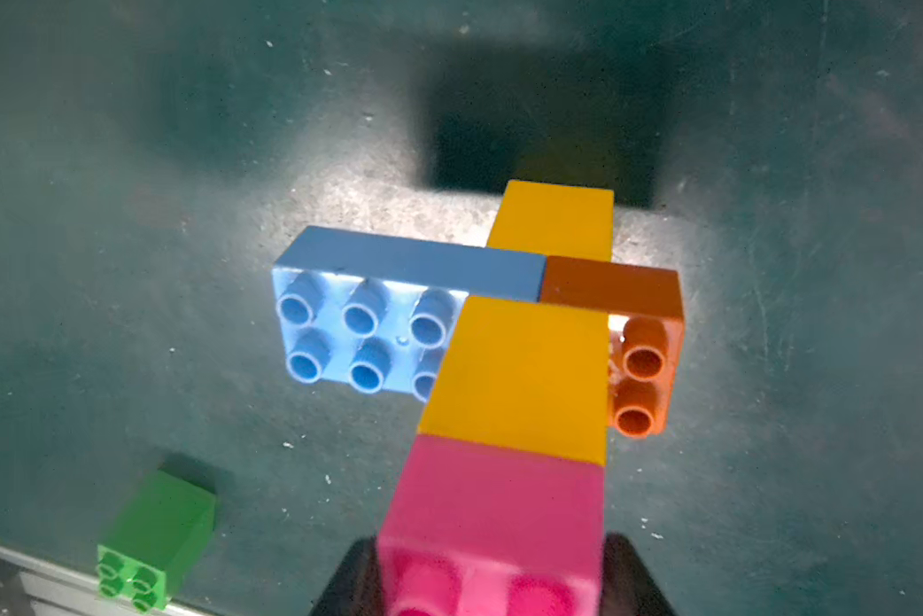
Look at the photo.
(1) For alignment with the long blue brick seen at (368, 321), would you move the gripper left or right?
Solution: left
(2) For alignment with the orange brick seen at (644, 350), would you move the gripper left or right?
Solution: right
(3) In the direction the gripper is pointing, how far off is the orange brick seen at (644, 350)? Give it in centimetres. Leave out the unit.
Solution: 4.6
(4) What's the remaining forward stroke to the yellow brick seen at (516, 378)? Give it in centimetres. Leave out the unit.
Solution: 2.8
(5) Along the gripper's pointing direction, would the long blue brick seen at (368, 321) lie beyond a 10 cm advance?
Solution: no
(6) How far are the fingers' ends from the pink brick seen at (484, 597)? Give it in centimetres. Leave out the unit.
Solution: 0.8
